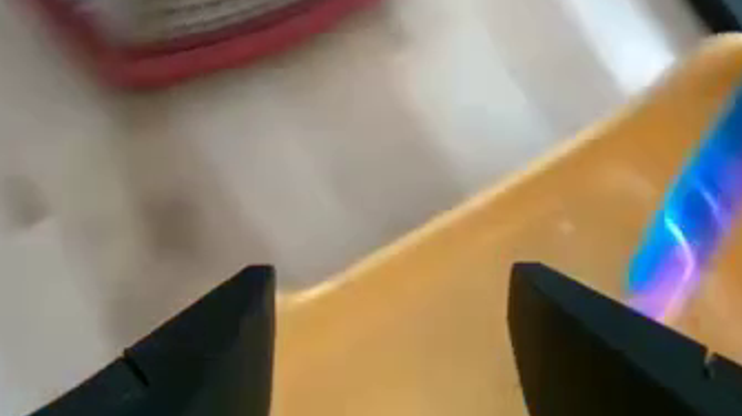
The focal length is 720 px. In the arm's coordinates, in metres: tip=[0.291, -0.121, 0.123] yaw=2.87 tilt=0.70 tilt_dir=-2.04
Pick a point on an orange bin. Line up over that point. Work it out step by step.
Orange bin: pixel (446, 317)
Spot straight below the gripper: (308, 369)
Gap right in the image ≈ 0.048 m
Gap up in the image ≈ 0.018 m
Image right, in the arm's axes = (cos(yaw), sin(yaw)) = (cos(2.87), sin(2.87)) = (-0.963, 0.268)
Image up, in the arm's axes = (-sin(yaw), cos(yaw)) = (-0.268, -0.963)
Move = gap right · image right + gap up · image up = 0.048 · (-0.963, 0.268) + 0.018 · (-0.268, -0.963) = (-0.051, -0.004) m
Goal = tip + move = (0.291, -0.121) + (-0.051, -0.004) = (0.240, -0.125) m
Distance to move = √((-0.051)² + (-0.004)²) = 0.051 m
Lined up to begin with (within 0.02 m)? 0.051 ≥ 0.02, so no
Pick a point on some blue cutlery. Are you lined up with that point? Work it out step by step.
Blue cutlery: pixel (723, 173)
Spot straight below the gripper: (308, 369)
Gap right in the image ≈ 0.112 m
Gap up in the image ≈ 0.052 m
Image right, in the arm's axes = (cos(yaw), sin(yaw)) = (cos(2.87), sin(2.87)) = (-0.963, 0.268)
Image up, in the arm's axes = (-sin(yaw), cos(yaw)) = (-0.268, -0.963)
Move = gap right · image right + gap up · image up = 0.112 · (-0.963, 0.268) + 0.052 · (-0.268, -0.963) = (-0.122, -0.020) m
Goal = tip + move = (0.291, -0.121) + (-0.122, -0.020) = (0.169, -0.141) m
Distance to move = √((-0.122)² + (-0.020)²) = 0.124 m
Lined up (within 0.02 m)? 0.124 ≥ 0.02, so no
